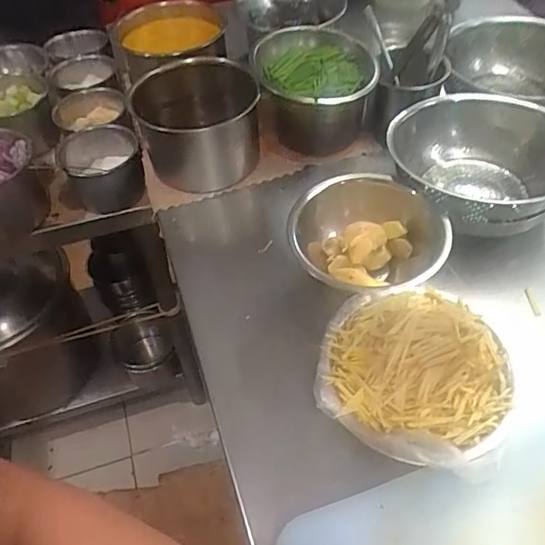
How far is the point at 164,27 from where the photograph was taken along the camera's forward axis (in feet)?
2.860

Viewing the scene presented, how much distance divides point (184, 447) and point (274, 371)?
82.3cm

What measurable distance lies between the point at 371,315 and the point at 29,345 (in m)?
0.837

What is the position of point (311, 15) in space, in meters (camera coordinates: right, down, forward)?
(0.059, -0.386, 0.803)

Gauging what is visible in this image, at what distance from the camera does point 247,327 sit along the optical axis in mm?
678

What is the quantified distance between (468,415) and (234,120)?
1.414ft

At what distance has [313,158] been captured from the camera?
2.500 ft

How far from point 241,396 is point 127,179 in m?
0.368

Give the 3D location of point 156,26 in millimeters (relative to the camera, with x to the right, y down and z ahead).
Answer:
(-185, -394, 855)

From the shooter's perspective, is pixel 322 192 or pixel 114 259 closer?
pixel 322 192

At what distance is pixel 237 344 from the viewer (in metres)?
0.696

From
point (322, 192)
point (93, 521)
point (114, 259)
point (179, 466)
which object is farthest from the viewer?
point (179, 466)

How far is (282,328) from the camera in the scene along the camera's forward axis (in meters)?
0.656

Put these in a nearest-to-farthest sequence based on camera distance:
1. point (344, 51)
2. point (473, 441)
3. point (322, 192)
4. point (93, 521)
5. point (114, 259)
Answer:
point (93, 521)
point (473, 441)
point (322, 192)
point (344, 51)
point (114, 259)

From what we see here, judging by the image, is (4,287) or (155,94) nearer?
(155,94)

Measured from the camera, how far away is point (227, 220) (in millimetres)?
757

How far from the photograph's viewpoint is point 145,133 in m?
0.792

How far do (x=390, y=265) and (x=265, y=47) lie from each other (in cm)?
36.2

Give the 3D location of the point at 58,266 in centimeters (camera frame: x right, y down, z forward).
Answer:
(-47.7, -1.3, 119.2)

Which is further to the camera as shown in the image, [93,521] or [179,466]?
[179,466]

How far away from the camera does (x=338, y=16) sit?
814 millimetres

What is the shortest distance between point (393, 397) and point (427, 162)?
0.384 meters

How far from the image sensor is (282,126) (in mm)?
727
